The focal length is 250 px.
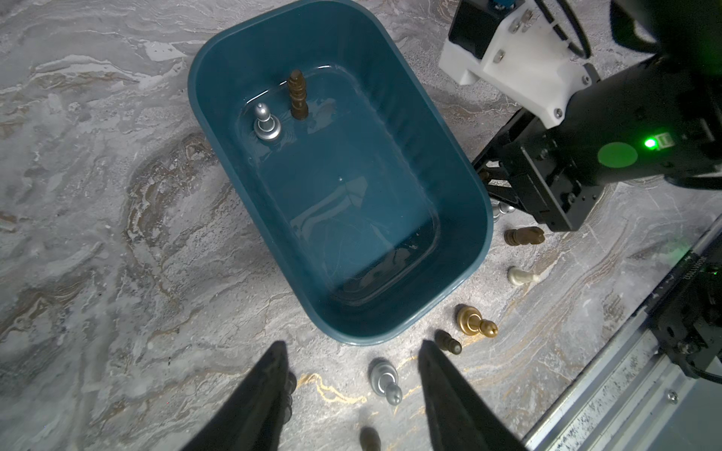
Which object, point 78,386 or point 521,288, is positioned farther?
point 521,288

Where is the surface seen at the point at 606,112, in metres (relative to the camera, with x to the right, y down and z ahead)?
(0.133, -0.050, 0.134)

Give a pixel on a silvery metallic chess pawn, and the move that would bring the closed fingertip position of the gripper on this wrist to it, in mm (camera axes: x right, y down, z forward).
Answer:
[384, 380], offset (24, 82, 119)

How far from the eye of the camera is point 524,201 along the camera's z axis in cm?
17.4

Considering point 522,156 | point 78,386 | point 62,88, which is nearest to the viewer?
point 522,156

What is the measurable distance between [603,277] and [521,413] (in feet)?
0.550

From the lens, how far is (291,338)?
0.724ft

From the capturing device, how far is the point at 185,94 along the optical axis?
24.1 centimetres

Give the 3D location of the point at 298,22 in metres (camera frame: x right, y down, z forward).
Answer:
(-0.048, -0.150, 0.212)

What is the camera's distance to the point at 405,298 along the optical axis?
20.3 cm

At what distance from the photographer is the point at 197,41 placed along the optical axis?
251mm

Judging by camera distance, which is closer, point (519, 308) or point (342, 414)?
point (342, 414)

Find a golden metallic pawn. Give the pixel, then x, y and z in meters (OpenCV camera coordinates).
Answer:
[474, 322], at (0.110, 0.094, 0.234)

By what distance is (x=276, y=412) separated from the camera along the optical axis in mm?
82

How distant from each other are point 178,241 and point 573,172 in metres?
0.301

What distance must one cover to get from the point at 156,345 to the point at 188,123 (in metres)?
0.182

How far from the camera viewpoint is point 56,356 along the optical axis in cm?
19.2

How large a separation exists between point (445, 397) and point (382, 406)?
18.9cm

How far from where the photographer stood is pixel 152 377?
19.9 centimetres

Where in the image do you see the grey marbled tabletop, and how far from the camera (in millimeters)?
(97, 235), 209 millimeters
